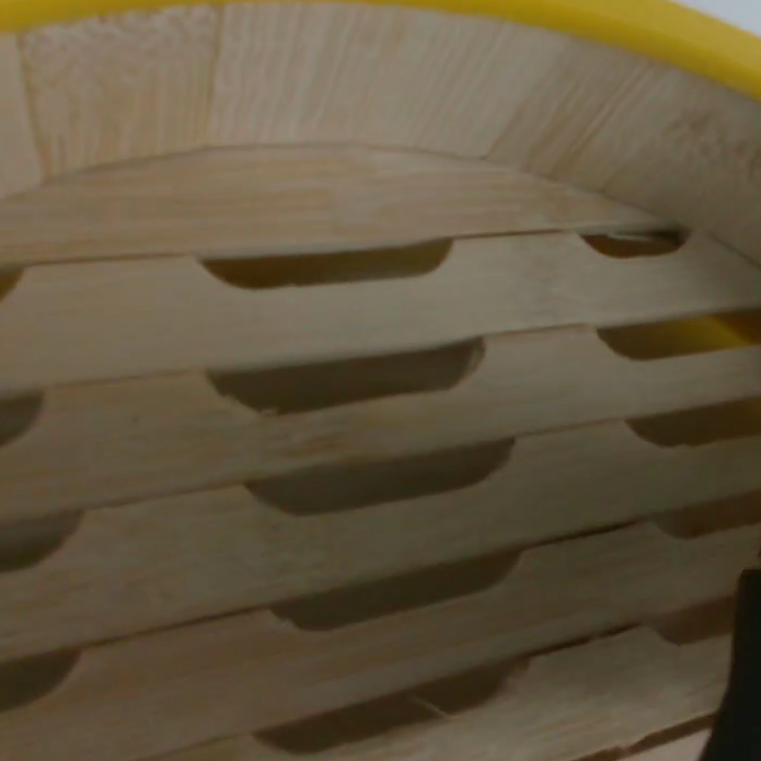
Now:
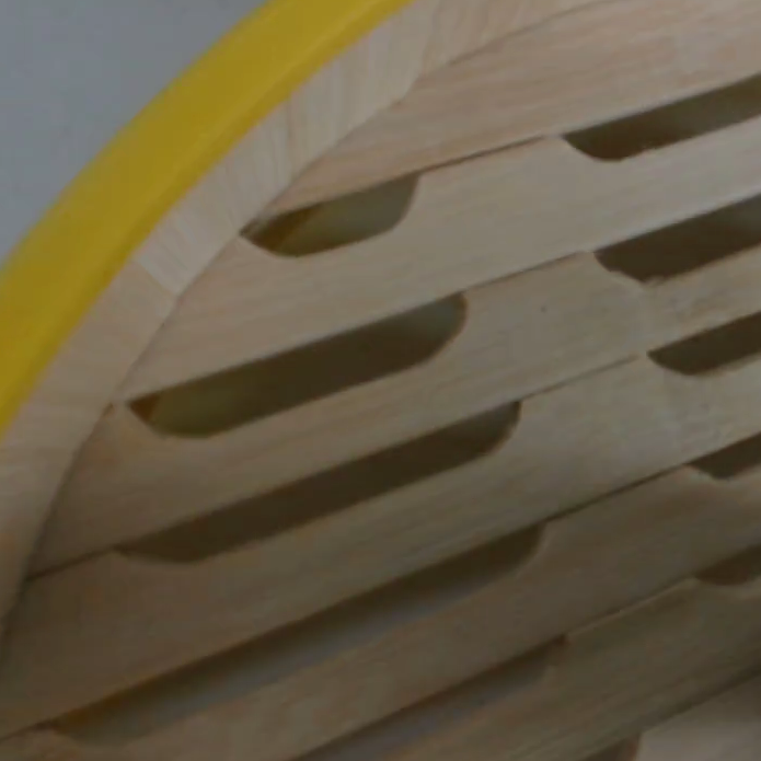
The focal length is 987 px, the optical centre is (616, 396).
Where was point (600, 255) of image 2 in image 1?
[214, 377]
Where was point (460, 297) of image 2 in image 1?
[41, 393]
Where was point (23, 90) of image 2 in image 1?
out of view
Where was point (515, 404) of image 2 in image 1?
[76, 514]
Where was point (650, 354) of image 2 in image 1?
[248, 484]
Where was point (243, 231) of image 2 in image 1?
out of view
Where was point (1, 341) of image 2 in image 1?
out of view
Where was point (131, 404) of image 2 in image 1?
out of view
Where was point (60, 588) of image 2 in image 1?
out of view
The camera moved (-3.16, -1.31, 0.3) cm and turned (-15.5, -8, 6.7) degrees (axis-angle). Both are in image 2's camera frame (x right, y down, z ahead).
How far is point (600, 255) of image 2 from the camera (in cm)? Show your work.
Match in image 1: (214, 377)
Lens distortion: small
With the camera's turn undone = (214, 377) rotated by (15.5, 8, -6.7) degrees = (341, 149)
Parallax in x = 341 − 600 = -259 px
Pixels from centre = 341 − 616 = -275 px
Depth = (focal length × move right − pixels from centre × move ahead) / parallax = (987 × (-3.16) − (-275) × 0.3) / (-259) = (-3118.92 − (-82.5)) / (-259) = -3036.42 / (-259) = 11.7 cm
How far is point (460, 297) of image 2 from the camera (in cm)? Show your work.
Match in image 1: (41, 393)
Lens distortion: small
With the camera's turn undone = (41, 393) rotated by (15.5, 8, -6.7) degrees = (188, 187)
Parallax in x = 188 − 460 = -272 px
Pixels from centre = 188 − 616 = -428 px
Depth = (focal length × move right − pixels from centre × move ahead) / parallax = (987 × (-3.16) − (-428) × 0.3) / (-272) = (-3118.92 − (-128.4)) / (-272) = -2990.52 / (-272) = 11.0 cm
